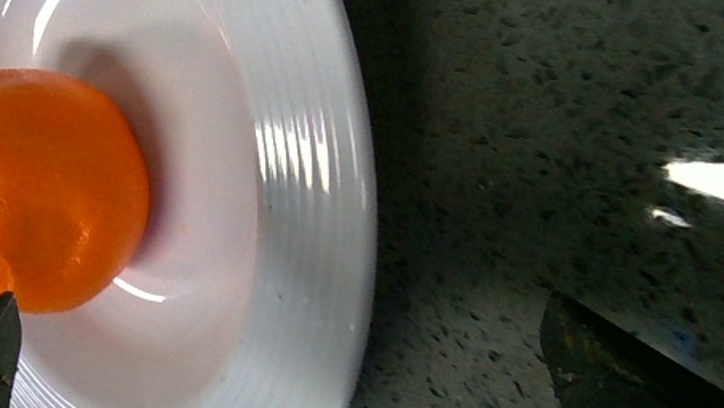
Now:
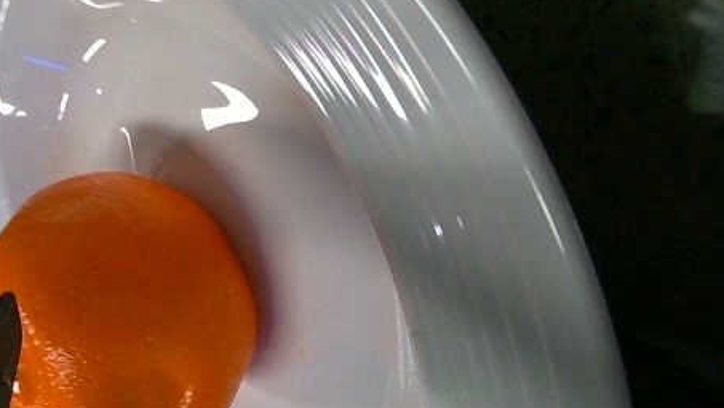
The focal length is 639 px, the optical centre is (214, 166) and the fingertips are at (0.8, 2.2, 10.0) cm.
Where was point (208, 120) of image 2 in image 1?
[129, 29]
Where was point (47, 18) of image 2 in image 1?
out of view
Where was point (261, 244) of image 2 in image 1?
[159, 137]
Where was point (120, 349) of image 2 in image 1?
[31, 180]
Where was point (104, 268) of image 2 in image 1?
[26, 120]
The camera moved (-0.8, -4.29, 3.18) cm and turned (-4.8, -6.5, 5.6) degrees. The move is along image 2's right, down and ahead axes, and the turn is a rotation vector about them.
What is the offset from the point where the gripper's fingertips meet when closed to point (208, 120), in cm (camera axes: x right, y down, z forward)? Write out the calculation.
In image 1: (129, 29)
Lens distortion: small
Corrected for the turn = (129, 29) rotated by (4.8, 6.5, -5.6) degrees = (185, -21)
Disparity in y = -21 - 120 = -141 px
Pixels from centre = -21 - 166 = -187 px
Depth = (focal length * move down - pixels from centre * move ahead) / disparity = (639 * (-4.29) - (-187) * 3.18) / (-141) = (-2741.31 - (-594.66)) / (-141) = -2146.65 / (-141) = 15.2 cm
Right of the camera = (x - centre x) * depth / focal length = (208 - 214) * 15.2 / 639 = -0.1 cm
Down from the camera = (y - centre y) * depth / focal length = (120 - 166) * 15.2 / 639 = -1.1 cm
Offset = (right, down, depth) - fingertips = (-0.1, -1.1, 15.2) - (0.8, 2.2, 10.0) = (-0.9, -3.3, 5.2) cm
If I closed now, would that point be between the fingertips? no
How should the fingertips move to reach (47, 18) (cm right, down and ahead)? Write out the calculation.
In image 1: out of view, so can't triangulate
Estimated depth: about 16.0 cm
Right of the camera = (x - centre x) * depth / focal length = (47 - 214) * 16.0 / 639 = -4.2 cm
Down from the camera = (y - centre y) * depth / focal length = (18 - 166) * 16.0 / 639 = -3.7 cm
Offset = (right, down, depth) - fingertips = (-4.2, -3.7, 16.0) - (0.8, 2.2, 10.0) = (-5.0, -5.9, 6.0) cm
If I closed now, would that point be between the fingertips? no
